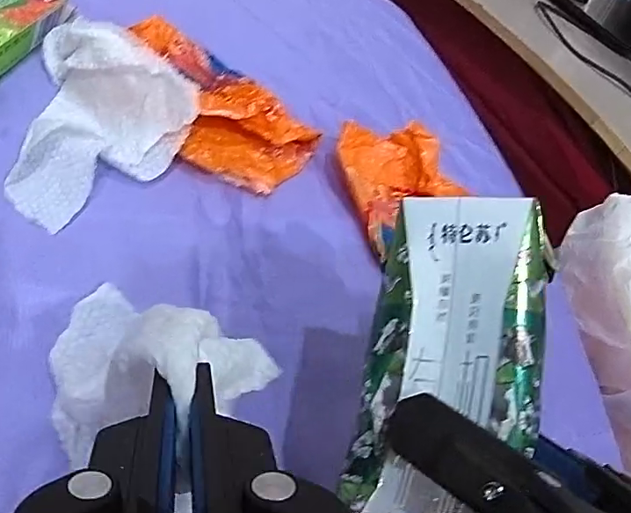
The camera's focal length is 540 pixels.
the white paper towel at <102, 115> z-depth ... 260 mm
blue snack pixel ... Not visible
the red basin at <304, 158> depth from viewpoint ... Red basin not visible
